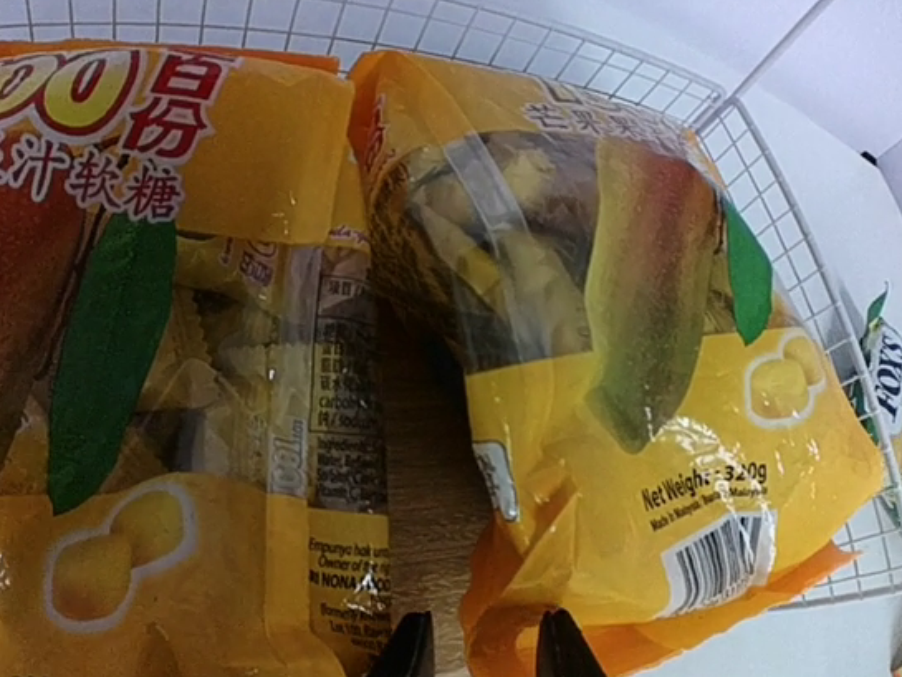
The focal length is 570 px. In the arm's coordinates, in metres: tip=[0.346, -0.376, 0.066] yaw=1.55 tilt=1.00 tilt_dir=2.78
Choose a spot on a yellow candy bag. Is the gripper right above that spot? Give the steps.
Yellow candy bag: at (674, 451)
Going straight down, the gripper lands at: (485, 638)
Offset right in the image: about 0.036 m
Offset up in the image: about 0.037 m
Image right, in the arm's axes = (cos(yaw), sin(yaw)) = (cos(1.55), sin(1.55)) = (0.021, 1.000)
Image up, in the arm's axes = (-sin(yaw), cos(yaw)) = (-1.000, 0.021)
Move = offset right * image right + offset up * image up = 0.036 * (0.021, 1.000) + 0.037 * (-1.000, 0.021) = (-0.036, 0.037) m
Target = tip + move = (0.346, -0.376) + (-0.036, 0.037) = (0.310, -0.339) m
Length of the move = sqrt((-0.036)^2 + 0.037^2) = 0.052 m
Lined up (within 0.02 m)? 0.052 >= 0.02, so no
